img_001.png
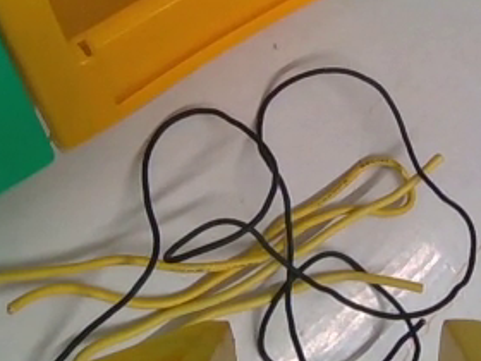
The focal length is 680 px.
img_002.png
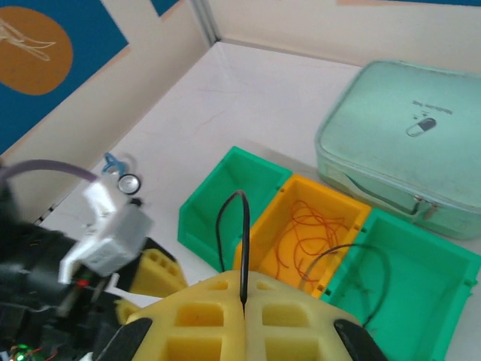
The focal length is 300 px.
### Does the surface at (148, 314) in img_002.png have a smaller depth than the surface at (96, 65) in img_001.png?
yes

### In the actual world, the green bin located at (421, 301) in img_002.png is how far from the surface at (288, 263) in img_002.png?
17cm

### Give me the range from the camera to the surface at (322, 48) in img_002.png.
68cm

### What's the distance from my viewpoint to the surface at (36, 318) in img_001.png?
19cm

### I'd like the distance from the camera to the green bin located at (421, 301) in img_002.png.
37cm

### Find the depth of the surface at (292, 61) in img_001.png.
22cm

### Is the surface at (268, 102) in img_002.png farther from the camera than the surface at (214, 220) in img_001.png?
yes

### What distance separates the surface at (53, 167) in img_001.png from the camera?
20cm

